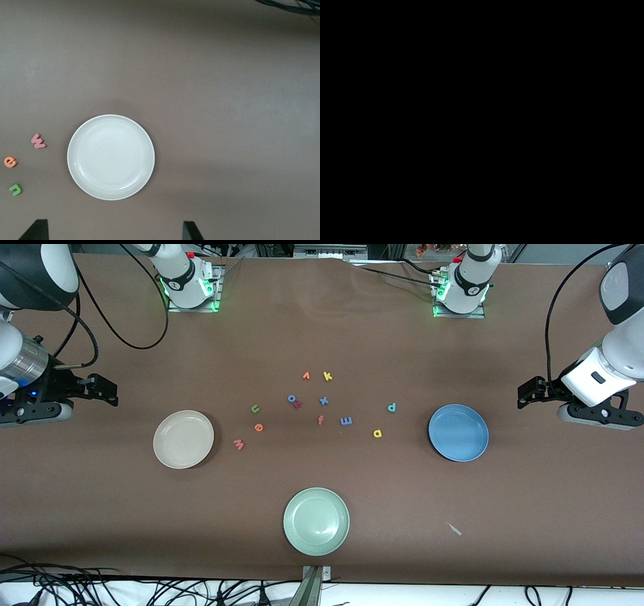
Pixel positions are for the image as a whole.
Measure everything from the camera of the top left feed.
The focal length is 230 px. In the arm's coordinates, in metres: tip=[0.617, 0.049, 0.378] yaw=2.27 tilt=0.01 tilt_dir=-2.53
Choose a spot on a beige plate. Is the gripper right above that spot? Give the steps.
Beige plate: at (111, 157)
Going straight down, the gripper lands at: (126, 151)
Gap right in the image ≈ -0.034 m
Gap up in the image ≈ -0.014 m
Image right, in the arm's axes = (cos(yaw), sin(yaw)) = (cos(2.27), sin(2.27)) = (-0.644, 0.765)
Image up, in the arm's axes = (-sin(yaw), cos(yaw)) = (-0.765, -0.644)
Move = gap right × image right + gap up × image up = -0.034 × (-0.644, 0.765) + (-0.014) × (-0.765, -0.644) = (0.033, -0.017) m
Goal = tip + move = (0.617, 0.049) + (0.033, -0.017) = (0.650, 0.032) m
Distance to move = √(0.033² + (-0.017)²) = 0.037 m
Lined up (within 0.02 m)? 0.037 ≥ 0.02, so no
